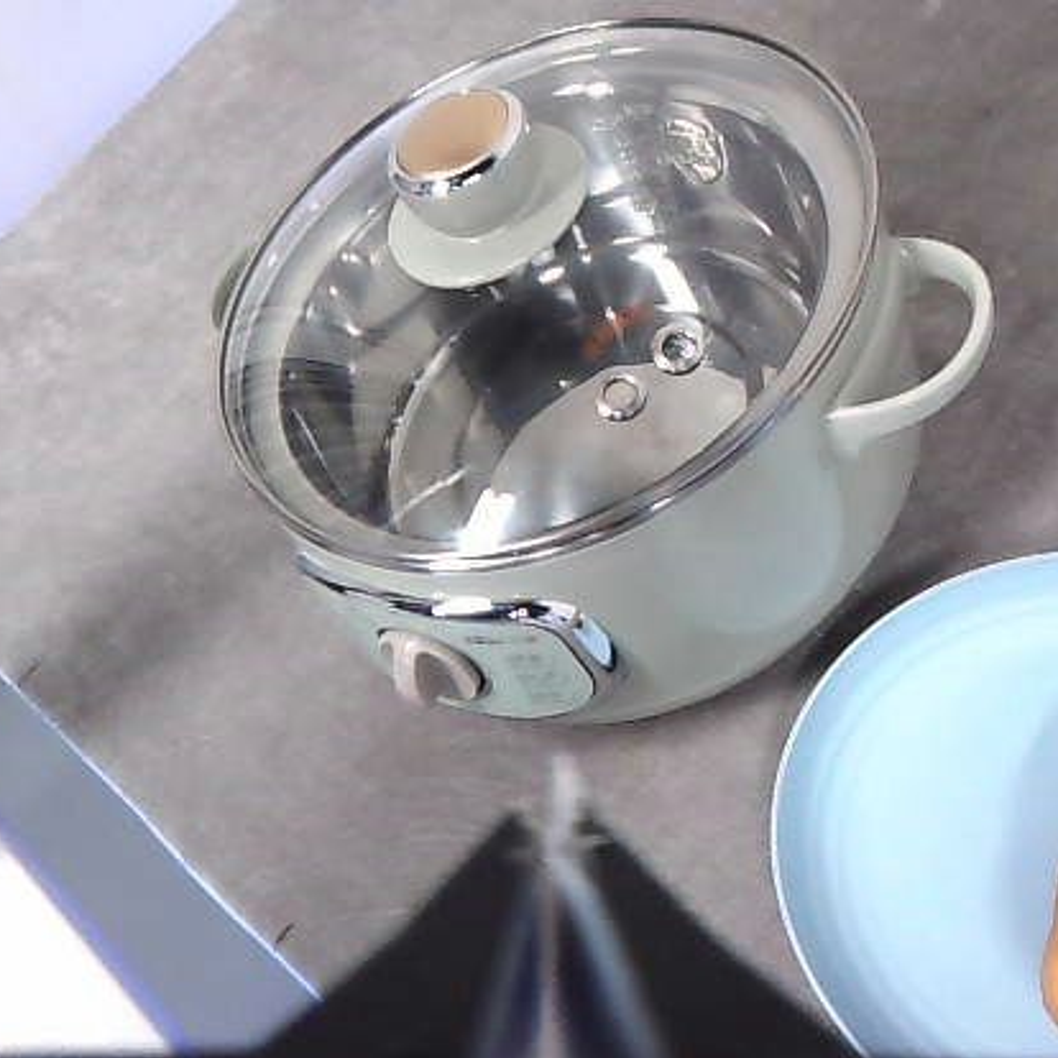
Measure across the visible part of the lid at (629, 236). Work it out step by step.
True span ~ 22.8 cm
Endpoints: (262, 488), (842, 92)
Span in the image = sqrt((842 - 262)**2 + (488 - 92)**2) = 702 px
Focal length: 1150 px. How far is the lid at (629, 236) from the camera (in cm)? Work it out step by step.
Distance from the camera = focal length * true span / span in the image = 1150 * 22.8 / 702 = 37.4 cm
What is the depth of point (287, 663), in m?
0.53
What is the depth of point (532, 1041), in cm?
11.8
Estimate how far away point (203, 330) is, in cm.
66.4
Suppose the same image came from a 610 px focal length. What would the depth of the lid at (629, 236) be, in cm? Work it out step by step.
Distance from the camera = focal length * true span / span in the image = 610 * 22.8 / 702 = 19.8 cm
